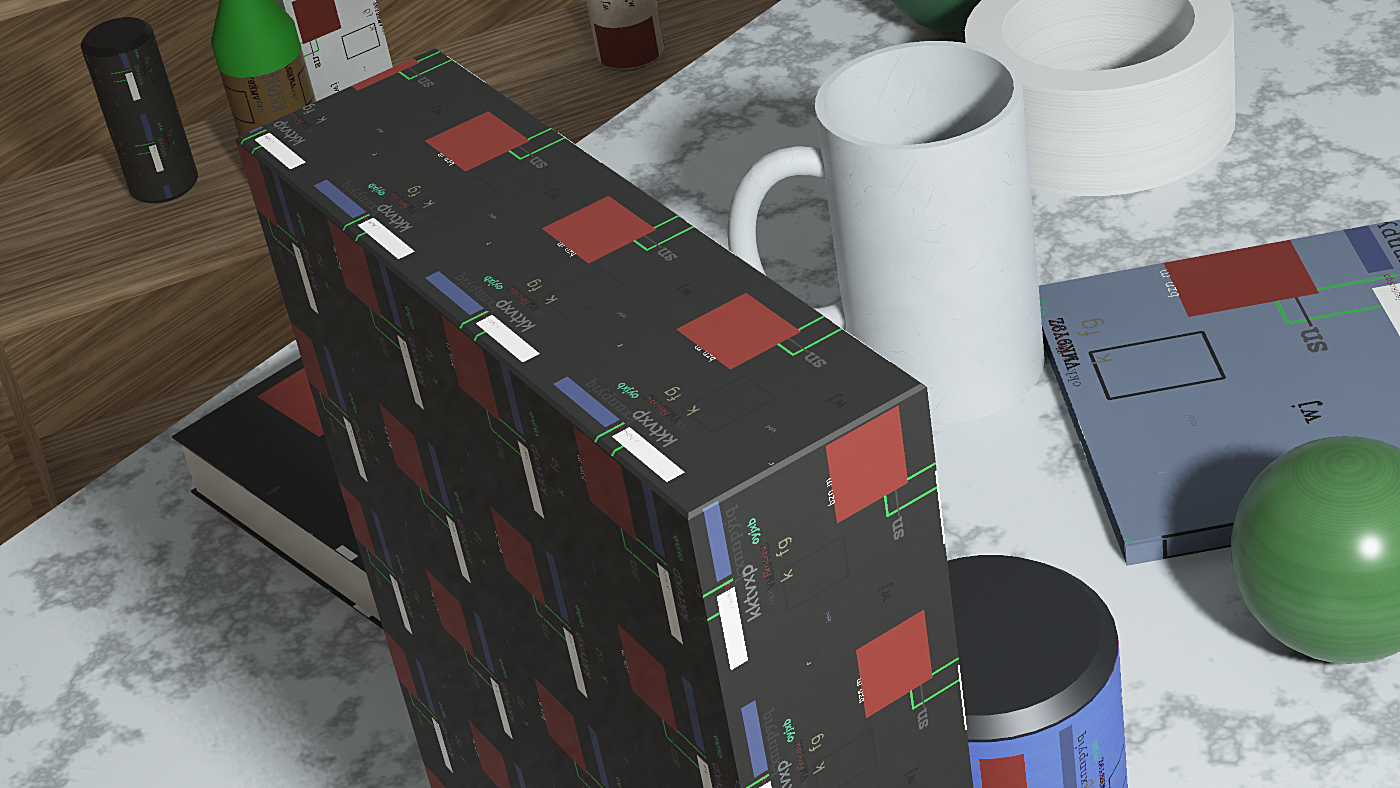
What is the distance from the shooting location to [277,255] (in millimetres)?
595

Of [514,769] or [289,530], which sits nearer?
[514,769]

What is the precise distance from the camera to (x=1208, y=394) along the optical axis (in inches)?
33.85

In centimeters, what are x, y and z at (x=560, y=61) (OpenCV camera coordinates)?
(-10.9, -26.1, 196.3)

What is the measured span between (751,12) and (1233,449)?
3.928 ft

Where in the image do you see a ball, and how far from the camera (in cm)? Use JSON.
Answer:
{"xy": [1324, 549], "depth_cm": 72.1}

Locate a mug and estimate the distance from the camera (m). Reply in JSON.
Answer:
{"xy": [925, 219], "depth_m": 0.832}

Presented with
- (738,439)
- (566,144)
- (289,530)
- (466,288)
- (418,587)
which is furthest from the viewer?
(289,530)

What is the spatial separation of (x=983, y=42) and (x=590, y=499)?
550 millimetres

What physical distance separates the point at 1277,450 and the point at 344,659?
318 millimetres

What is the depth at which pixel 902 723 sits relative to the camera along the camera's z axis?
508 millimetres

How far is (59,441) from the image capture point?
2.06 meters

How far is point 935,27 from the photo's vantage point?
108.6cm

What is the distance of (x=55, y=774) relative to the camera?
2.648 feet

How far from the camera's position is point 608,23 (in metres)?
1.91

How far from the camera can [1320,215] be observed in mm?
950

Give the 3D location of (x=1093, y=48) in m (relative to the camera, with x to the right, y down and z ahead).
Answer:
(0.164, -0.144, 1.045)

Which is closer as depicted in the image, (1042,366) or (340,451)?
(340,451)

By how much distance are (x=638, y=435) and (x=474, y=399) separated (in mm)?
62
